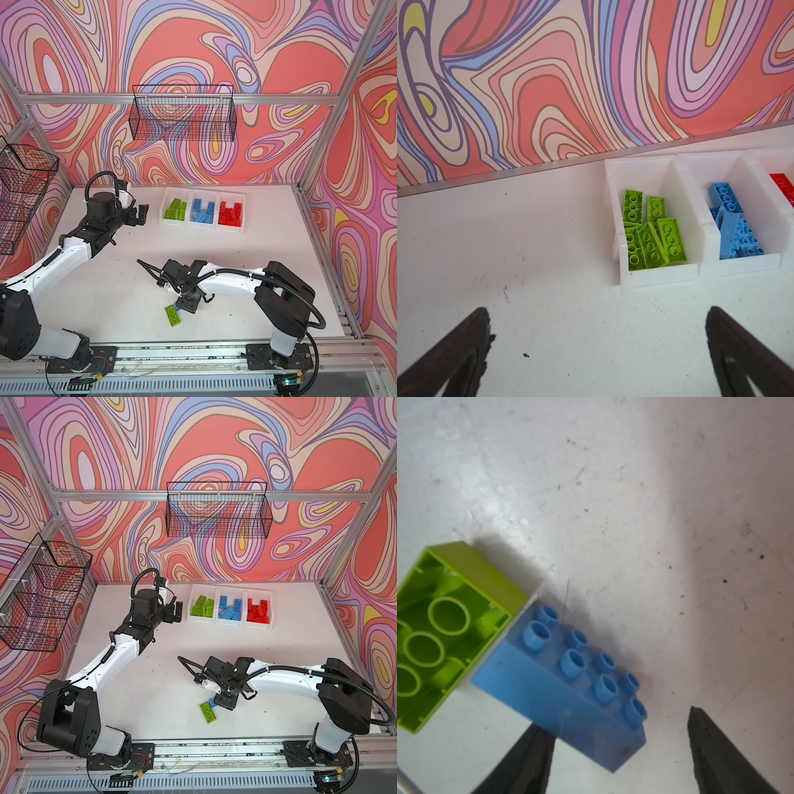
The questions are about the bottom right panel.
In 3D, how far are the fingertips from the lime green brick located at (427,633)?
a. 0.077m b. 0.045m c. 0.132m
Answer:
a.
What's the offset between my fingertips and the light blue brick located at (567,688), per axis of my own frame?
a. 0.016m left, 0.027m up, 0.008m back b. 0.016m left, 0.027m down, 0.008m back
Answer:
a.
